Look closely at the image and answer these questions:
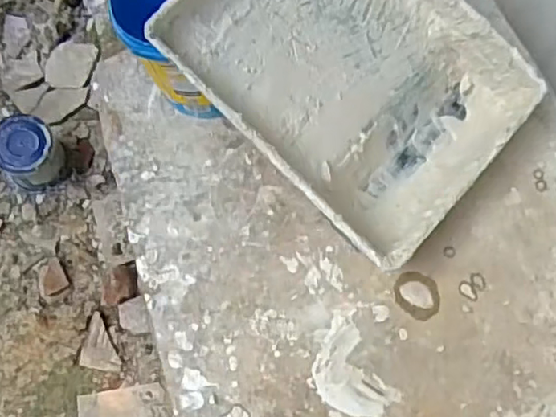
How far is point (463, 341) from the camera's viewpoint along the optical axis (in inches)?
25.34

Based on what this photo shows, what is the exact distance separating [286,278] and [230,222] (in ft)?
0.327

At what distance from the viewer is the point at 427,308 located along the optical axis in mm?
663

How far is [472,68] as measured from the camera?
2.390 feet

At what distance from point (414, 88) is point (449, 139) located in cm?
7.3

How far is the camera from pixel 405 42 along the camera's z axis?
2.285ft

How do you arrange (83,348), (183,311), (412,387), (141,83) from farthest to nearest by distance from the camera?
(83,348) → (141,83) → (183,311) → (412,387)

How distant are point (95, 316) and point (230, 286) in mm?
801

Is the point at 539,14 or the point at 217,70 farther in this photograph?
the point at 539,14

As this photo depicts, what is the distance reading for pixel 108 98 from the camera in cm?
82.7

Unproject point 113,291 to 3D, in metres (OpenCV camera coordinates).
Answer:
(-0.392, 0.198, 1.410)

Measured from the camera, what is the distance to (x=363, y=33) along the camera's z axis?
0.687 m

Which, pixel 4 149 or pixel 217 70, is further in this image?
pixel 4 149

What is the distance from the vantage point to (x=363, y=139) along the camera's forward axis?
680 millimetres

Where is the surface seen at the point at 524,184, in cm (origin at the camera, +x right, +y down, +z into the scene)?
(28.4, -2.7, 70.5)

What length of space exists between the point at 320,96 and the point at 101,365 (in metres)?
0.949

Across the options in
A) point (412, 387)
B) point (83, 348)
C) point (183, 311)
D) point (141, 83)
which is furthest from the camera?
point (83, 348)

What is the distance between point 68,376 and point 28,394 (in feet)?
0.324

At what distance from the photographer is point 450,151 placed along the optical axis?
0.721 meters

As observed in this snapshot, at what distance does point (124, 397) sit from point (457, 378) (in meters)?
0.891

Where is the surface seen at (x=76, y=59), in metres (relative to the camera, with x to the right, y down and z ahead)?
(-0.575, -0.425, 1.708)

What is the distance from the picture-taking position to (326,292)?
67.9 cm

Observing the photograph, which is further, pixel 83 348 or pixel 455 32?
pixel 83 348
